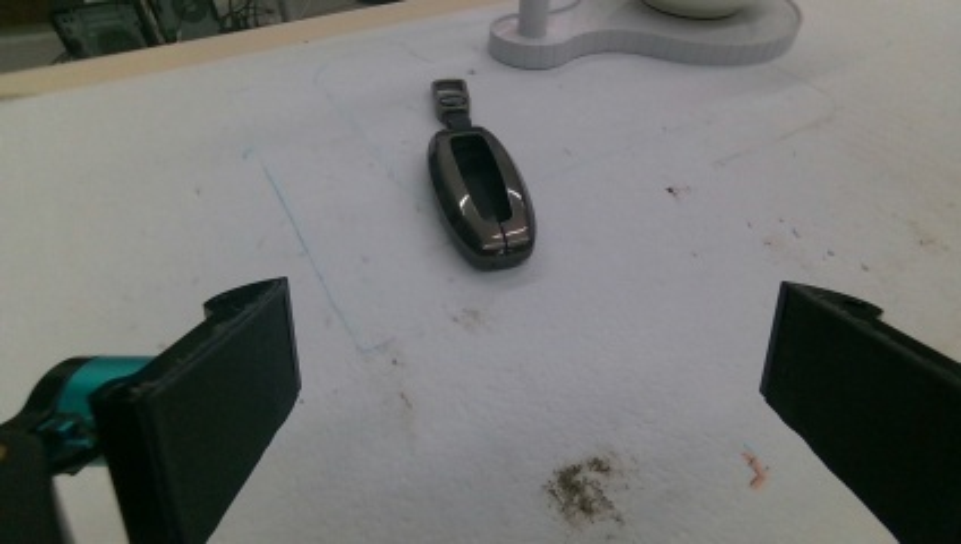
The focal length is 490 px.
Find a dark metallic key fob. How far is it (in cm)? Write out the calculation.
Position in the image: (479, 182)
Endpoints: (433, 185), (513, 162)
Apparent span = √((513 - 433)² + (185 - 162)²) = 83 px
True span ≈ 3.9 cm
Depth = focal length · true span / apparent span = 490 · 3.9 / 83 = 23.0 cm
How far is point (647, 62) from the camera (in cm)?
34.2
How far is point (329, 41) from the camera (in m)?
0.35
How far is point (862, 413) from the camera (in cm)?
7.4
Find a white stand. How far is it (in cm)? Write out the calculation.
Position in the image: (542, 39)
Endpoints: (490, 35), (794, 35)
Apparent span = 794 - 490 = 304 px
True span ≈ 22.1 cm
Depth = focal length · true span / apparent span = 490 · 22.1 / 304 = 35.6 cm
